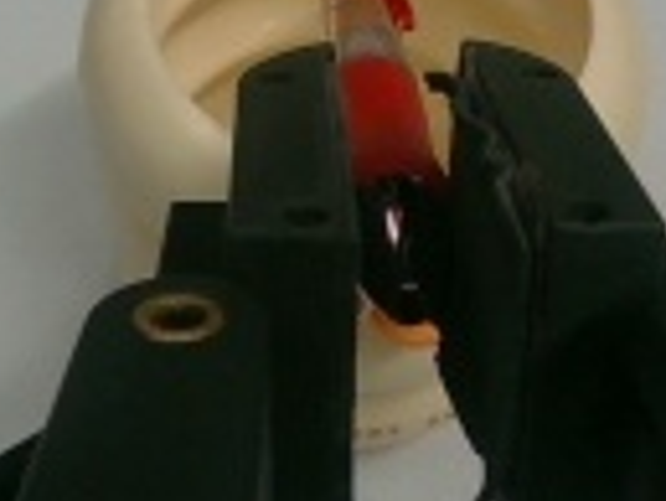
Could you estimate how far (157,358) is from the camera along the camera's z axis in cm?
7.1

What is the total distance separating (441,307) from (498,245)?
1.2 cm

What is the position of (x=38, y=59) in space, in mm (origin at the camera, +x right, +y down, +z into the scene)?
(-82, -53, 306)

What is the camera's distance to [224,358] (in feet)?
0.233

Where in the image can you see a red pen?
[374,90]

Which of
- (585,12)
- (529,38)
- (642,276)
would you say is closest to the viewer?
(642,276)

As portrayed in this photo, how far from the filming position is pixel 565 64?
0.201m

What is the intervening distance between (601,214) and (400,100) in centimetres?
2.9

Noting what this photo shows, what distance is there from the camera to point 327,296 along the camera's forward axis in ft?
0.267

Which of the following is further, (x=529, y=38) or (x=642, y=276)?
(x=529, y=38)

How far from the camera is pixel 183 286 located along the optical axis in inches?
3.06

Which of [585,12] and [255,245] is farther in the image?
[585,12]

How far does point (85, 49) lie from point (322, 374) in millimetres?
127

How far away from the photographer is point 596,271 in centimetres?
7.9

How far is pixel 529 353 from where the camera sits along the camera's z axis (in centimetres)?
8.1

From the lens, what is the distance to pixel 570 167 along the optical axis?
8.5 cm

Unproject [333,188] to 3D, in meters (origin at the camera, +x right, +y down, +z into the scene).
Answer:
(0.000, -0.005, 0.086)
